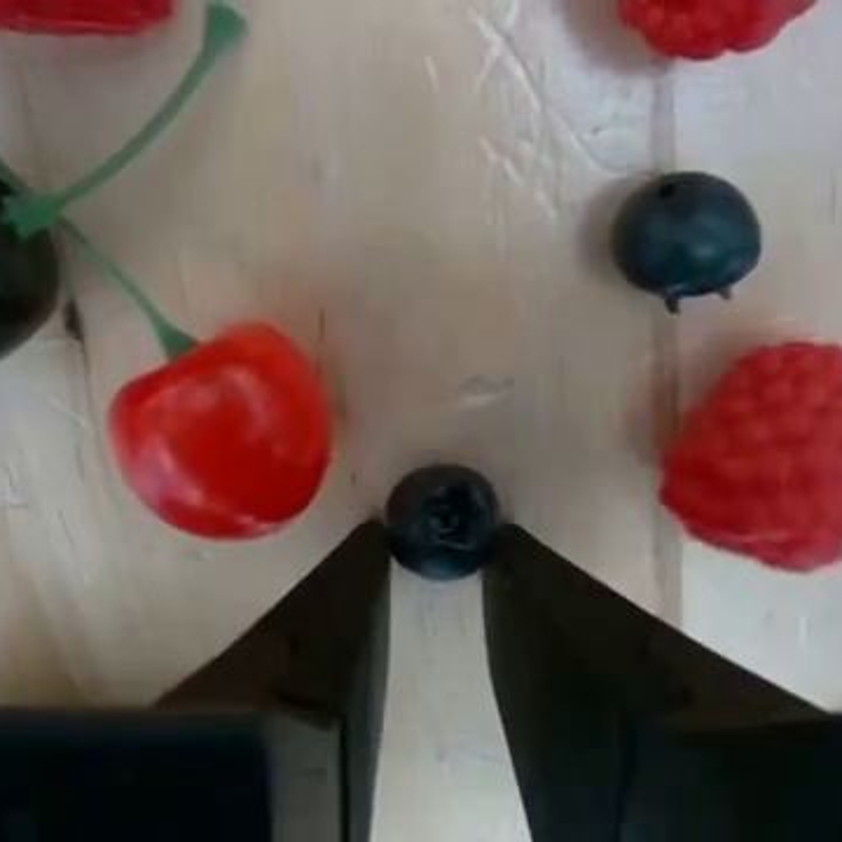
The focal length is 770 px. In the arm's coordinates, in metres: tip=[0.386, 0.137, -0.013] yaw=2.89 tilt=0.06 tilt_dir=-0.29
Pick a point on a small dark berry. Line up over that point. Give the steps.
Small dark berry: at (445, 515)
Going straight down, the gripper lands at: (441, 554)
Error right in the picture ~ 0.000 m
Error up in the picture ~ 0.010 m
Picture right, in the arm's axes = (cos(yaw), sin(yaw)) = (cos(2.89), sin(2.89)) = (-0.969, 0.249)
Picture up, in the arm's axes = (-sin(yaw), cos(yaw)) = (-0.249, -0.969)
Move = error right * picture right + error up * picture up = 0.000 * (-0.969, 0.249) + 0.010 * (-0.249, -0.969) = (-0.002, -0.010) m
Target = tip + move = (0.386, 0.137) + (-0.002, -0.010) = (0.384, 0.127) m
Length of the move = sqrt((-0.002)**2 + (-0.010)**2) = 0.010 m
Lined up before moving (within 0.02 m)? 0.010 < 0.02, so yes
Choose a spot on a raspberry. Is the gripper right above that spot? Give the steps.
Raspberry: at (777, 457)
Going straight down, the gripper lands at: (441, 554)
Error right in the picture ~ 0.037 m
Error up in the picture ~ 0.022 m
Picture right, in the arm's axes = (cos(yaw), sin(yaw)) = (cos(2.89), sin(2.89)) = (-0.969, 0.249)
Picture up, in the arm's axes = (-sin(yaw), cos(yaw)) = (-0.249, -0.969)
Move = error right * picture right + error up * picture up = 0.037 * (-0.969, 0.249) + 0.022 * (-0.249, -0.969) = (-0.041, -0.012) m
Target = tip + move = (0.386, 0.137) + (-0.041, -0.012) = (0.345, 0.125) m
Length of the move = sqrt((-0.041)**2 + (-0.012)**2) = 0.043 m
Lined up (within 0.02 m)? 0.043 >= 0.02, so no
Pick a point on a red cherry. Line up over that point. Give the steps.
Red cherry: at (221, 431)
Going straight down, the gripper lands at: (441, 554)
Error right in the picture ~ -0.023 m
Error up in the picture ~ 0.027 m
Picture right, in the arm's axes = (cos(yaw), sin(yaw)) = (cos(2.89), sin(2.89)) = (-0.969, 0.249)
Picture up, in the arm's axes = (-sin(yaw), cos(yaw)) = (-0.249, -0.969)
Move = error right * picture right + error up * picture up = -0.023 * (-0.969, 0.249) + 0.027 * (-0.249, -0.969) = (0.016, -0.032) m
Target = tip + move = (0.386, 0.137) + (0.016, -0.032) = (0.402, 0.105) m
Length of the move = sqrt(0.016**2 + (-0.032)**2) = 0.036 m
Lined up before moving (within 0.02 m)? 0.036 >= 0.02, so no
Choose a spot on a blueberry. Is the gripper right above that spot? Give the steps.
Blueberry: at (691, 239)
Going straight down, the gripper lands at: (441, 554)
Error right in the picture ~ 0.024 m
Error up in the picture ~ 0.046 m
Picture right, in the arm's axes = (cos(yaw), sin(yaw)) = (cos(2.89), sin(2.89)) = (-0.969, 0.249)
Picture up, in the arm's axes = (-sin(yaw), cos(yaw)) = (-0.249, -0.969)
Move = error right * picture right + error up * picture up = 0.024 * (-0.969, 0.249) + 0.046 * (-0.249, -0.969) = (-0.035, -0.039) m
Target = tip + move = (0.386, 0.137) + (-0.035, -0.039) = (0.351, 0.098) m
Length of the move = sqrt((-0.035)**2 + (-0.039)**2) = 0.052 m
Lined up (within 0.02 m)? 0.052 >= 0.02, so no
